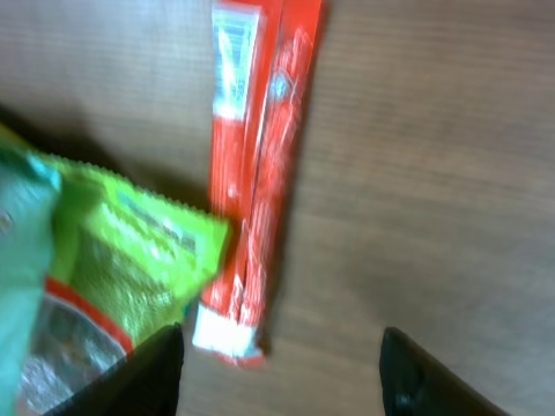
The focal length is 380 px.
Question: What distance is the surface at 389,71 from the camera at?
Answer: 12.0 cm

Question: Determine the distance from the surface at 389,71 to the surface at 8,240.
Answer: 15.5 cm

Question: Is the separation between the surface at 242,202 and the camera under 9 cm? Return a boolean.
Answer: false

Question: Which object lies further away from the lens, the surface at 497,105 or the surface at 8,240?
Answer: the surface at 8,240

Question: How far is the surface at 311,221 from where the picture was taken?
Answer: 14.5 cm

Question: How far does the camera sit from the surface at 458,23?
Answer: 11.0 cm

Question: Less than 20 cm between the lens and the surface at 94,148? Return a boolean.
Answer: true

